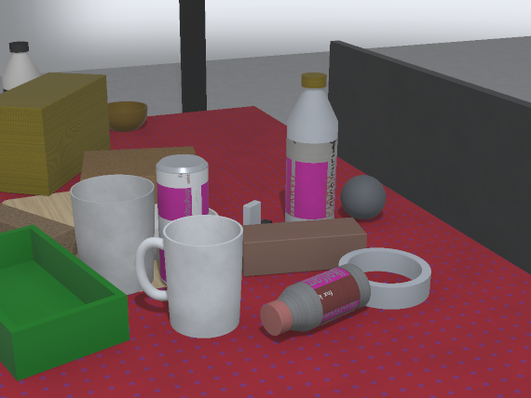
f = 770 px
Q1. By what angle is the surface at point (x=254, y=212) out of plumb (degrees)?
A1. 0

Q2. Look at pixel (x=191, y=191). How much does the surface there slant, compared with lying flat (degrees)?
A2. 90

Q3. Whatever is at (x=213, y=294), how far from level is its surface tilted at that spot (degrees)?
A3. 88

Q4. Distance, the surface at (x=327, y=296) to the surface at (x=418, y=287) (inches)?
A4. 4

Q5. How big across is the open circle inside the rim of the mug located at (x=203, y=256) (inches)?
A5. 3

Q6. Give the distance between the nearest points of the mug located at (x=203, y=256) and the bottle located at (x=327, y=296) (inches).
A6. 1

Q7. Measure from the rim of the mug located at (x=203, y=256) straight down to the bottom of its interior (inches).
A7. 4

